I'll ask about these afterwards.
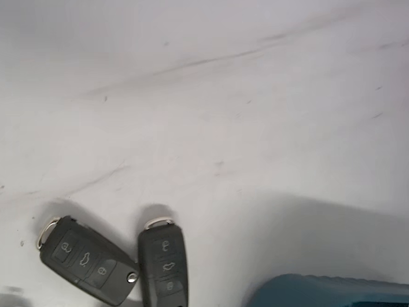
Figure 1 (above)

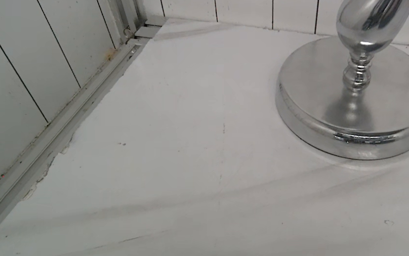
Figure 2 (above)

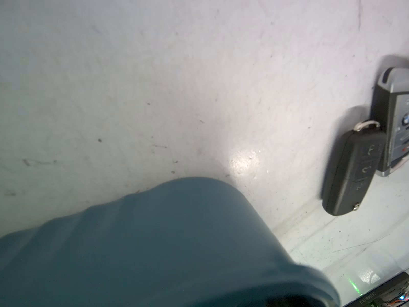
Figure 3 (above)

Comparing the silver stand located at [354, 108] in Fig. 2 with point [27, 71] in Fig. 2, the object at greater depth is point [27, 71] in Fig. 2.
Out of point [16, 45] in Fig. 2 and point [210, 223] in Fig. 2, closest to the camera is point [210, 223] in Fig. 2.
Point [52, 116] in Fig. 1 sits 176 mm from the camera.
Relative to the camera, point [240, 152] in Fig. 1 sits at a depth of 255 mm.
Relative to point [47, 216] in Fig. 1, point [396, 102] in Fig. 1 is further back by 168 mm.
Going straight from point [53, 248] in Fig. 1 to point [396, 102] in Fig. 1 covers 321 mm.
